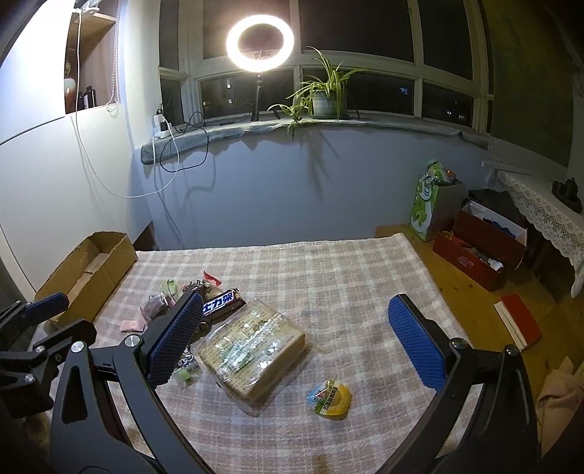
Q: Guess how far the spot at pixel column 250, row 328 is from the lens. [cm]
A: 23.9 cm.
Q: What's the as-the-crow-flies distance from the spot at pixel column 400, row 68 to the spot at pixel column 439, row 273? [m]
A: 1.415 m.
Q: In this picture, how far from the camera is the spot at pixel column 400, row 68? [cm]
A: 115.4 cm.
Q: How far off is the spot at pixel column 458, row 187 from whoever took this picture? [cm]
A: 70.6 cm.
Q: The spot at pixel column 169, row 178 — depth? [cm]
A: 75.0 cm.
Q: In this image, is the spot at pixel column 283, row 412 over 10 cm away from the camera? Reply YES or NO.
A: YES.
